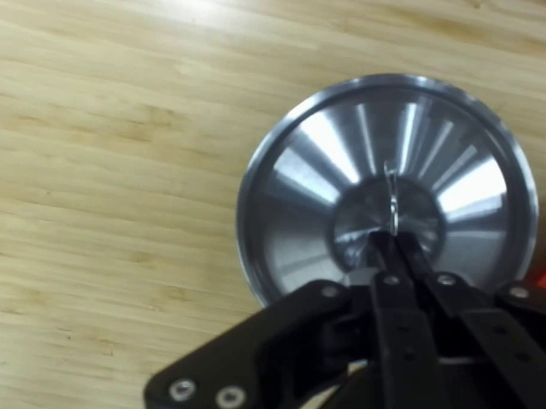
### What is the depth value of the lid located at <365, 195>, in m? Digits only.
0.178

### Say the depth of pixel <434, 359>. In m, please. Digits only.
0.085

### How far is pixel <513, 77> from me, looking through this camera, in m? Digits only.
0.182

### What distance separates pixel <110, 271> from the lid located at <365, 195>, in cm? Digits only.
13.4

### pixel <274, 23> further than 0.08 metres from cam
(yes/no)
yes

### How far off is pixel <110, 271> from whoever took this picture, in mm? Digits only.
230

